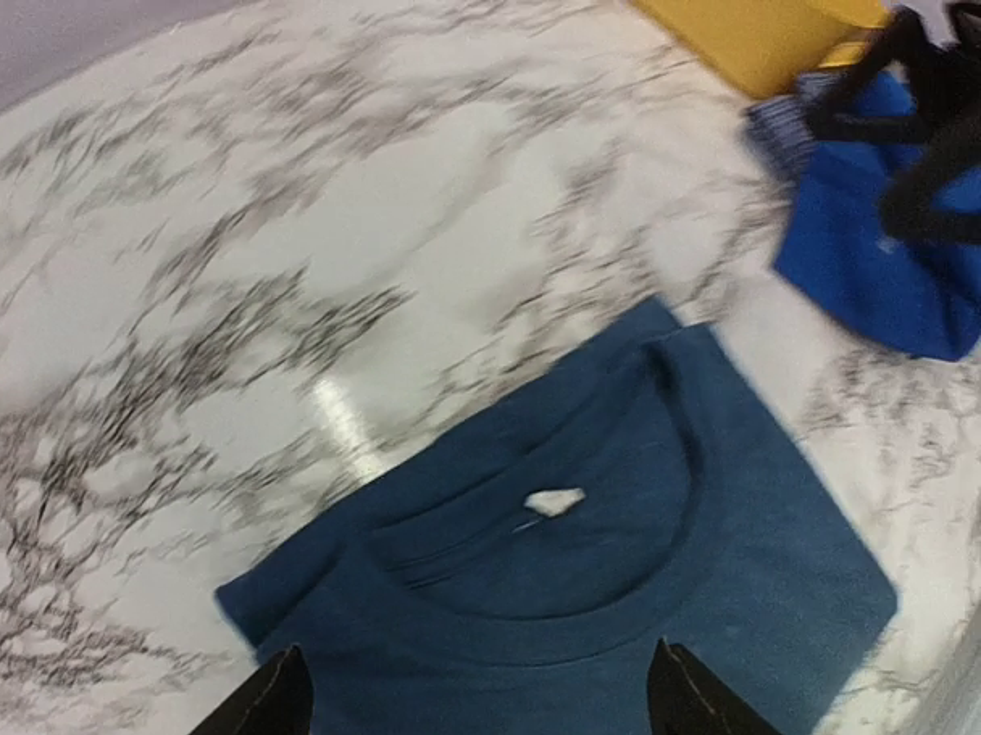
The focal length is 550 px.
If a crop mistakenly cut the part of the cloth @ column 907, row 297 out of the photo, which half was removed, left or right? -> right
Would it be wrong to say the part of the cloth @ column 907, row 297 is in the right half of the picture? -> no
